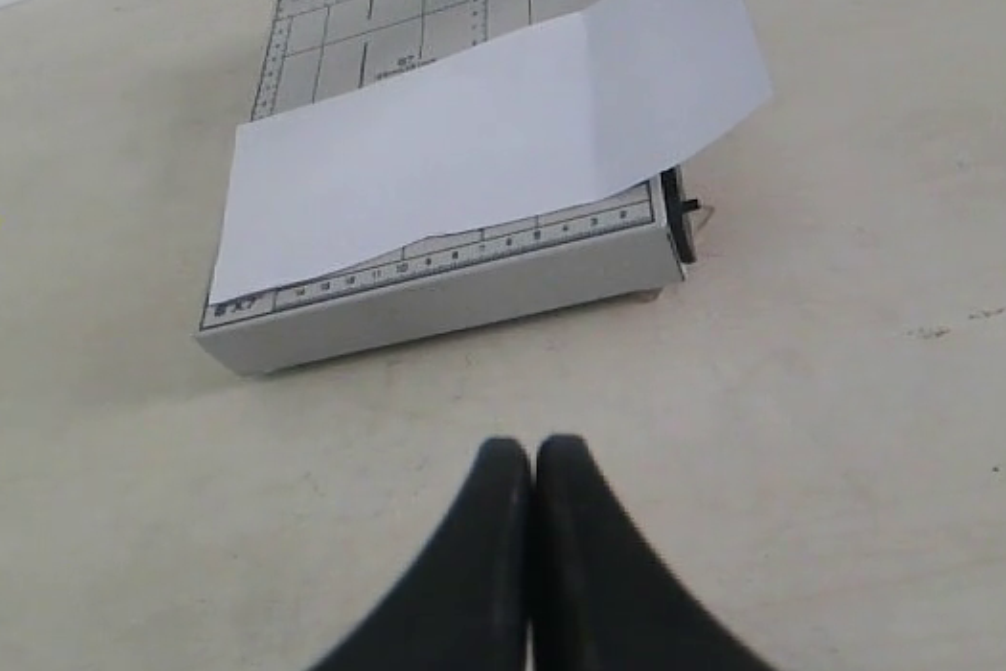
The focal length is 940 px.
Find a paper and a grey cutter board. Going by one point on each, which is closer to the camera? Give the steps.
Paper: at (573, 108), depth ≈ 35.2 cm
Grey cutter board: at (378, 4), depth ≈ 44.1 cm
Depths: 35.2 < 44.1
Answer: paper
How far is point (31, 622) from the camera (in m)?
0.34
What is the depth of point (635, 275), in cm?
32.2
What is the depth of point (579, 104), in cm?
35.1
